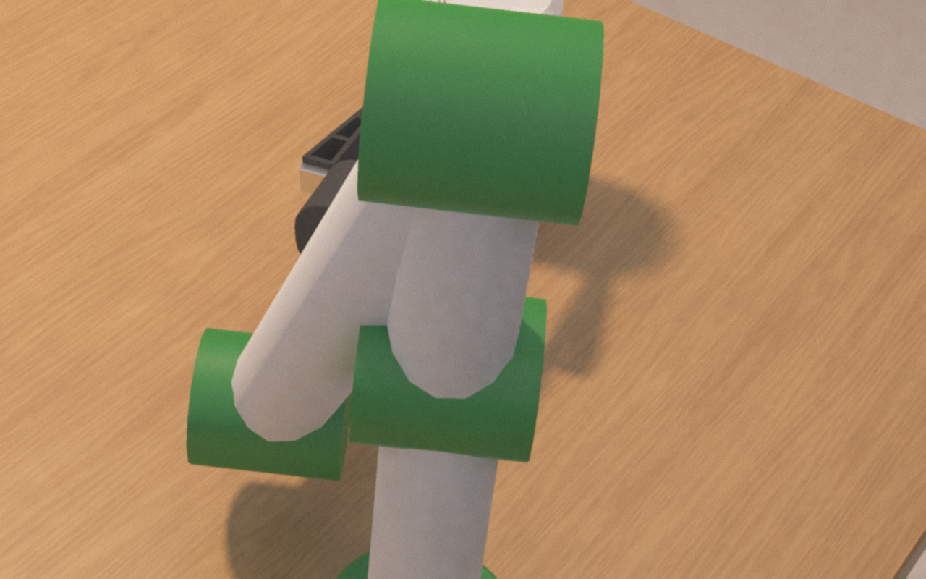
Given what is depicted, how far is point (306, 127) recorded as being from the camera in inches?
45.38

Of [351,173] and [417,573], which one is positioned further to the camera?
[417,573]

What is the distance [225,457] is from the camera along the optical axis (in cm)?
84.3

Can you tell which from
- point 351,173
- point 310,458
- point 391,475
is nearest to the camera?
point 351,173

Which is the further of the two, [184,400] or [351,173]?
[184,400]

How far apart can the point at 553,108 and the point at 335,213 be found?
0.133 m

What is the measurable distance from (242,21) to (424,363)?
2.036 ft

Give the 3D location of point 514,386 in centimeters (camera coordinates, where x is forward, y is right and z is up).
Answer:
(68.9, 2.0, -3.8)

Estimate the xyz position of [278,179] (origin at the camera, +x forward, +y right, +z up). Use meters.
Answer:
(1.110, -0.116, 0.069)

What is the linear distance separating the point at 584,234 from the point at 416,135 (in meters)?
0.553

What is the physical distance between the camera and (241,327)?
3.302 ft

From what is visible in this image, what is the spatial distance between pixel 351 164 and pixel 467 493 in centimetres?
27.9

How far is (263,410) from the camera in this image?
2.638 ft

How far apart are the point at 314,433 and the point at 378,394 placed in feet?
0.485

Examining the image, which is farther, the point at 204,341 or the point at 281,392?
the point at 204,341

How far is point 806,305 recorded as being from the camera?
106.5 centimetres

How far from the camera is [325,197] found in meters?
0.943

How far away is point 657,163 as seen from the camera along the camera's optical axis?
3.798 ft

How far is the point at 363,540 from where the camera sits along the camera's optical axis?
89.8cm

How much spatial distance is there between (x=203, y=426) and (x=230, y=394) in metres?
0.020

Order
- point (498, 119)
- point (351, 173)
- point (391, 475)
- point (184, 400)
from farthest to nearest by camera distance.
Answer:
point (184, 400)
point (391, 475)
point (351, 173)
point (498, 119)

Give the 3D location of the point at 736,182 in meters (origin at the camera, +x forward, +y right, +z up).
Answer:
(1.150, 0.178, 0.069)

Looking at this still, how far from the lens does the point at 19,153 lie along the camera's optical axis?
110.6 centimetres
